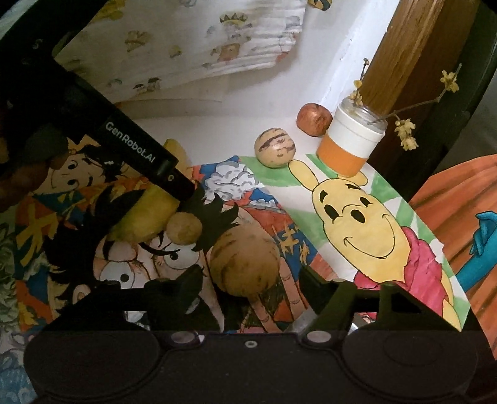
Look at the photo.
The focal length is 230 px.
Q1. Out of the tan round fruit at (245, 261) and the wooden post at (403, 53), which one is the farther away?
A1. the wooden post

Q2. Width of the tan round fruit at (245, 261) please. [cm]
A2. 5.0 centimeters

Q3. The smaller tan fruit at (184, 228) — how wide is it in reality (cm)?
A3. 2.8 centimeters

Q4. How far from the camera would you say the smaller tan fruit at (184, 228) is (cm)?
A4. 17.6 centimeters

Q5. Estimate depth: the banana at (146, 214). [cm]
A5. 16.5 centimeters

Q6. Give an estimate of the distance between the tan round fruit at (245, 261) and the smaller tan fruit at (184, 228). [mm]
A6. 59 millimeters

